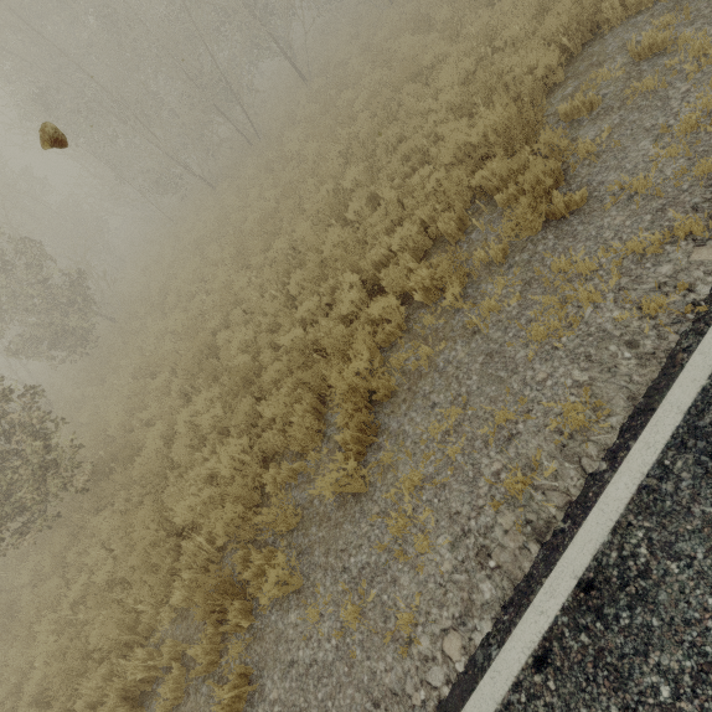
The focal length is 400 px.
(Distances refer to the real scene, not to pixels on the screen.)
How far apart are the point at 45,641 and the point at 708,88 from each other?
12.5m

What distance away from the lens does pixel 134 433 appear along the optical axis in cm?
960

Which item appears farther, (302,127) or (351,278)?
(302,127)

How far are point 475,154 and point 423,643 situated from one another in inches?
261

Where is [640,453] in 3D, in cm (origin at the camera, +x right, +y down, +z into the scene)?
(212, 72, 293)

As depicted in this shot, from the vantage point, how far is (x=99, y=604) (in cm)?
669

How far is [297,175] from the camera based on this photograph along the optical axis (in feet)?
39.4

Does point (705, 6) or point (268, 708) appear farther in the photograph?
point (705, 6)

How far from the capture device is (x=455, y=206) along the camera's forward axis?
568 cm

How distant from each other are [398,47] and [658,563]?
14.7 m

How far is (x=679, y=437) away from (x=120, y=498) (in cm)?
927

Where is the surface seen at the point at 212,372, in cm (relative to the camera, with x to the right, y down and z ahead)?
(-306, 35, 856)

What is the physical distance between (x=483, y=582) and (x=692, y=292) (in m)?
3.05

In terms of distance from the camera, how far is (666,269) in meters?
3.64

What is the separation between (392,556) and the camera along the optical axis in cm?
396

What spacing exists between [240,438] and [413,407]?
10.7 feet

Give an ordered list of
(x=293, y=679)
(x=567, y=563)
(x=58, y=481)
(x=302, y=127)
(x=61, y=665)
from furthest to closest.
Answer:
1. (x=302, y=127)
2. (x=58, y=481)
3. (x=61, y=665)
4. (x=293, y=679)
5. (x=567, y=563)

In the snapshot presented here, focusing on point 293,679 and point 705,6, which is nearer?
point 293,679

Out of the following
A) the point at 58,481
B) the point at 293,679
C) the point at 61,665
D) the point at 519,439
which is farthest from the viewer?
the point at 58,481

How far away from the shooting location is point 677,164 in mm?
4127

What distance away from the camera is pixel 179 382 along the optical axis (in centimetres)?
955

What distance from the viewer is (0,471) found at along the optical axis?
28.3ft

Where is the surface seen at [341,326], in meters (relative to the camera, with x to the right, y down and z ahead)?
(-0.22, -0.47, 6.28)
